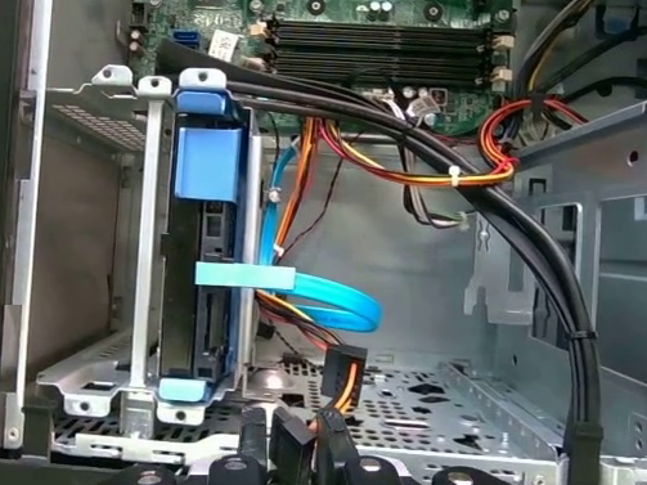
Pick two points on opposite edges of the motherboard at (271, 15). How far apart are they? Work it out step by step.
True size ≈ 24.2 cm
Opposite edges: (133, 10), (512, 25)
Size in the image = √((512 - 133)² + (25 - 10)²) = 379 px
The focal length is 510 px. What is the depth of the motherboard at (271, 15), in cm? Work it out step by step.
Depth = focal length · true size / size in the image = 510 · 24.2 / 379 = 32.6 cm
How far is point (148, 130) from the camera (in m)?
0.192
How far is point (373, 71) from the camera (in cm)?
32.0
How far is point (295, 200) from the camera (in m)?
0.273
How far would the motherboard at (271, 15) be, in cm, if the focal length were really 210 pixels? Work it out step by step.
Depth = focal length · true size / size in the image = 210 · 24.2 / 379 = 13.4 cm
